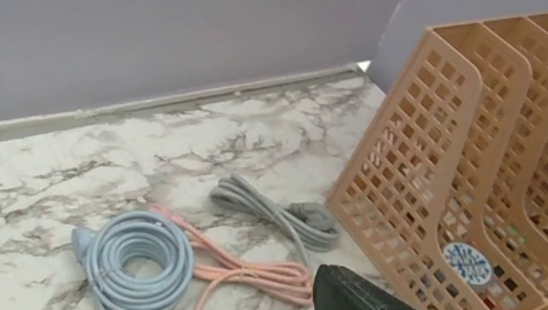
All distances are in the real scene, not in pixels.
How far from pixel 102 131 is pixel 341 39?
1.552ft

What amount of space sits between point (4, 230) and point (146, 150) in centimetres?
22.6

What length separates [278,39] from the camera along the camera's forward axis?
0.952 meters

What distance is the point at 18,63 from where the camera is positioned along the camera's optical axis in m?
0.690

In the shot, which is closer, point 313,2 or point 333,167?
point 333,167

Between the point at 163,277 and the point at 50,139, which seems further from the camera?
the point at 50,139

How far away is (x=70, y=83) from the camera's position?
0.761m

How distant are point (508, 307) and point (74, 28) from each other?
2.012ft

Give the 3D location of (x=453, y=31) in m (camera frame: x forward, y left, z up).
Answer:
(0.656, -0.183, 0.127)

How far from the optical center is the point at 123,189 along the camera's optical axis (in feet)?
2.329

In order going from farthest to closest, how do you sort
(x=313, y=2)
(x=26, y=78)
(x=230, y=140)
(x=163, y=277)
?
(x=313, y=2)
(x=230, y=140)
(x=26, y=78)
(x=163, y=277)

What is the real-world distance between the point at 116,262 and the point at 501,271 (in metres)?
0.450

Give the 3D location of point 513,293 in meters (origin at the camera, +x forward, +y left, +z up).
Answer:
(0.698, -0.269, -0.159)

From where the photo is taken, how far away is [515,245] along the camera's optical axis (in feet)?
2.585

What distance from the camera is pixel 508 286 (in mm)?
712

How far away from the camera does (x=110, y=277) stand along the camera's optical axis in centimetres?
57.2

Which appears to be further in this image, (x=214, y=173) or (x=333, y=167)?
(x=333, y=167)

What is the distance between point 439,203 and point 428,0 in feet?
1.582

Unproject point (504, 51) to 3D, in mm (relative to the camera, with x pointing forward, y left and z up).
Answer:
(663, -236, 106)

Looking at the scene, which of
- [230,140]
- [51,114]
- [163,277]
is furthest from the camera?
[230,140]

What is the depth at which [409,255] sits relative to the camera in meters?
0.715

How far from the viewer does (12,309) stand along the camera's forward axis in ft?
1.784

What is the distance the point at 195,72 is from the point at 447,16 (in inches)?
16.56
